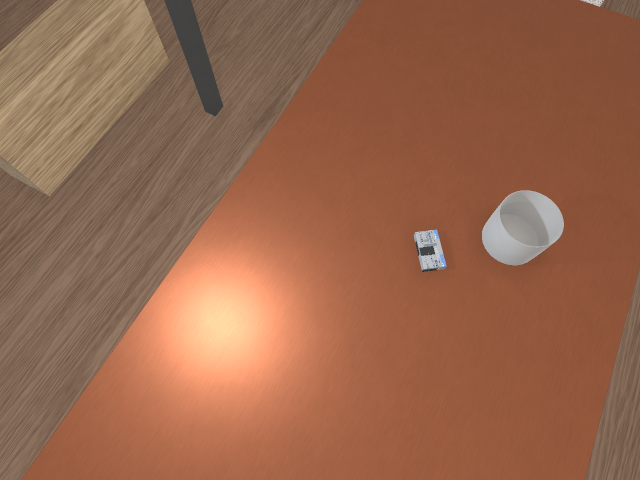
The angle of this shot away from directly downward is 23°.
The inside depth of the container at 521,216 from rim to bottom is 10 cm.
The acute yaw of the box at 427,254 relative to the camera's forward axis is 7°.
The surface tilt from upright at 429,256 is 90°.
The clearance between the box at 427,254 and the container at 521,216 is 10 cm.
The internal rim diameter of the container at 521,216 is 12 cm.
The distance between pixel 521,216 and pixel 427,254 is 24 cm.
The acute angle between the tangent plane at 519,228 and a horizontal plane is 0°.
